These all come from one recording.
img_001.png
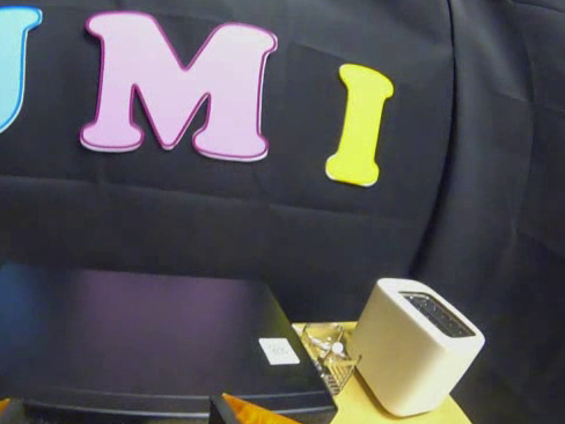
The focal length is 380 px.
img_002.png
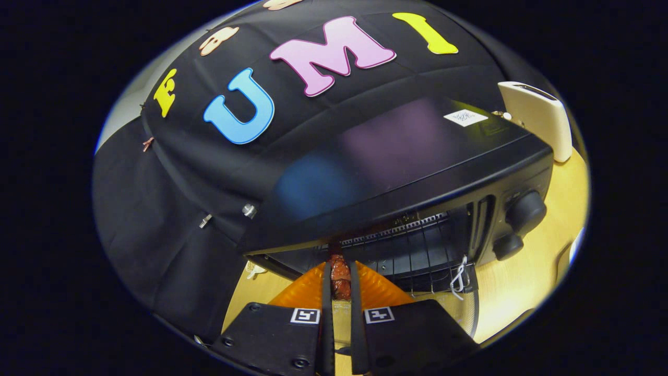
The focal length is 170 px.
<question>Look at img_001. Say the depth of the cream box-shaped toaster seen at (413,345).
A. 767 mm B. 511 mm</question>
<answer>B</answer>
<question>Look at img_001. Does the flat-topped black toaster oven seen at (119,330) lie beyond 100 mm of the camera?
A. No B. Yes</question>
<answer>B</answer>
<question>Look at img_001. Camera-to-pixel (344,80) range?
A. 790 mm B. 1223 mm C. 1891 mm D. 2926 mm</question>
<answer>A</answer>
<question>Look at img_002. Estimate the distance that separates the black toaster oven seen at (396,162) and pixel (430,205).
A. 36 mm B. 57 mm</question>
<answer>B</answer>
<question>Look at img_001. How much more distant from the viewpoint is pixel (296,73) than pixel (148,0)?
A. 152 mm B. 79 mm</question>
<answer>A</answer>
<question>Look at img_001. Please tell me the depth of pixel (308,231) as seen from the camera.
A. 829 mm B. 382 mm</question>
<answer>A</answer>
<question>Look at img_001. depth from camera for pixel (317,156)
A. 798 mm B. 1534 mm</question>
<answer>A</answer>
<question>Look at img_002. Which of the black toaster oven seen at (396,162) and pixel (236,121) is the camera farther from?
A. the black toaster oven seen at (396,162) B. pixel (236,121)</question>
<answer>B</answer>
